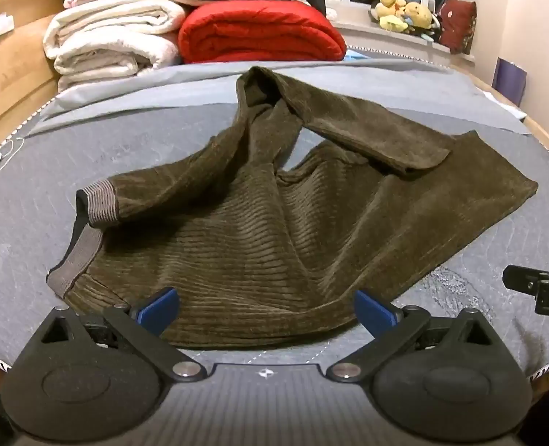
What distance is pixel 86,36 from the camera at?
Answer: 61.3 centimeters
what depth is pixel 416,90 at
Answer: 71.4 centimeters
Which one is closer to the lens, pixel 210,335 or pixel 60,92, in this image?
Answer: Pixel 210,335
What is the Euclidean distance between pixel 416,90 and pixel 91,215?
Answer: 91.8 centimeters
Q: distance between pixel 334,341 and pixel 210,335?
Answer: 10.8 centimeters
What's the depth to pixel 334,341?
Answer: 21.8 centimeters
